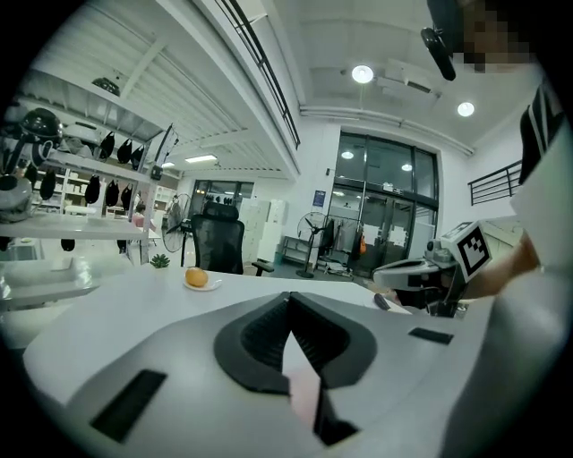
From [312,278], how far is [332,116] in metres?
4.644

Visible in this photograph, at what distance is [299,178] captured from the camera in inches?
148.96

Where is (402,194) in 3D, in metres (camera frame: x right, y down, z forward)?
(3.375, -0.990, 3.187)

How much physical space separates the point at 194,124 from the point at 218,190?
2950 mm

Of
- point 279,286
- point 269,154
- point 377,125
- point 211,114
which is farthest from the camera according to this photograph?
point 377,125

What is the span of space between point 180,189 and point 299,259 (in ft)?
17.310

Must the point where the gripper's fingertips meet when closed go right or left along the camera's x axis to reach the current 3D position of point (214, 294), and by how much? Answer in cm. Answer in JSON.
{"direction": "left", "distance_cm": 26.5}

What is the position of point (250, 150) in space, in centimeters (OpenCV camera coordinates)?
(-88.8, -186.8, 292.3)

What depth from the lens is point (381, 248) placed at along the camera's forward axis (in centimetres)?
334.8

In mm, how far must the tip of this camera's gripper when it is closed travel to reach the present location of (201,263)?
1179

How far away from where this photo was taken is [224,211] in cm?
121.1

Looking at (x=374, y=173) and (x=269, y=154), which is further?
(x=374, y=173)

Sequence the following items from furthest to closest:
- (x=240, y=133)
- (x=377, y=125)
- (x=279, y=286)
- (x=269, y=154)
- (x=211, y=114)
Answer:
1. (x=377, y=125)
2. (x=269, y=154)
3. (x=240, y=133)
4. (x=211, y=114)
5. (x=279, y=286)

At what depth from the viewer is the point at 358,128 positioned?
11.032ft

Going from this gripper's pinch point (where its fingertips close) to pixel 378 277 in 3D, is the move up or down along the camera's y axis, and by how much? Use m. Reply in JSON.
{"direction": "down", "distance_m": 0.039}

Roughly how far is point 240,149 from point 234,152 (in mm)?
291

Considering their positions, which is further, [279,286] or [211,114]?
[211,114]

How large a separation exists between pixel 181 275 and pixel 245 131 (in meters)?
2.586

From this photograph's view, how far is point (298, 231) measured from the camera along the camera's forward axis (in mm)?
3647

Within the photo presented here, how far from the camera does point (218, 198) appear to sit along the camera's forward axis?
471.5 centimetres

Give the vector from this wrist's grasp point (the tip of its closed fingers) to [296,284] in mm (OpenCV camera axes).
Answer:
(41, 235, 553)

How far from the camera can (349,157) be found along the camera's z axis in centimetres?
369.4

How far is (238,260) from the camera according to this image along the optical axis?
4.125 feet

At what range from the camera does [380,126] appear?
10.201 ft

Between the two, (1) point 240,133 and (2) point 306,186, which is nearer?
(1) point 240,133

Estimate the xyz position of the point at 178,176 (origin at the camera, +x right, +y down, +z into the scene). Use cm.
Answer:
(-420.5, -200.4, 420.9)

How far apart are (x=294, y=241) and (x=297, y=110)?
13.023ft
